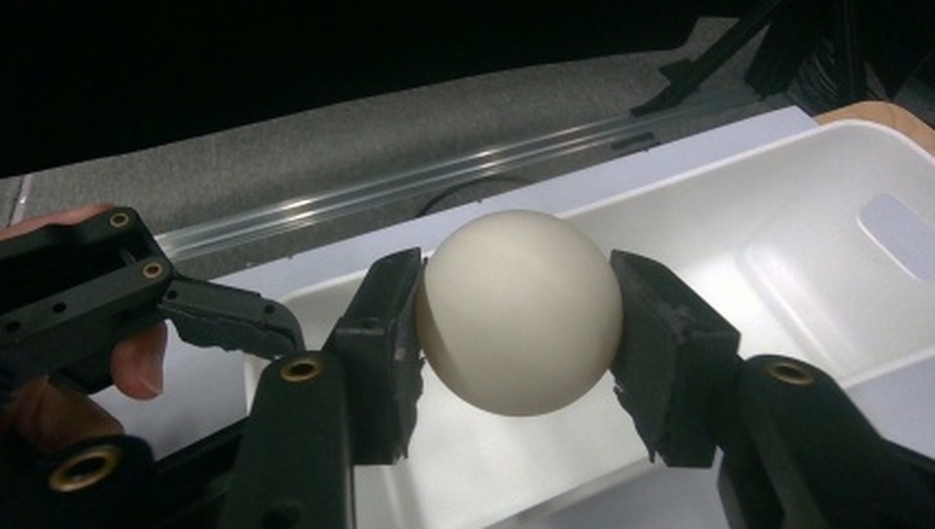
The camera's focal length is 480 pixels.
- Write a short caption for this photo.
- A black robotic gripper holds a pale ball above a white tray.
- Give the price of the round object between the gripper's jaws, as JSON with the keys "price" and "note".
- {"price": null, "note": "The price can't be told from the photo."}
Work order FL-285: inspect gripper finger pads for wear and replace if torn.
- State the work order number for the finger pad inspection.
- The work order number is FL-285.
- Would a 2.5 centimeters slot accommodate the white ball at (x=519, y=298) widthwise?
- no
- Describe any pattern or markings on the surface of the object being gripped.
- Its surface looks smooth and plain, with no visible pattern or markings.
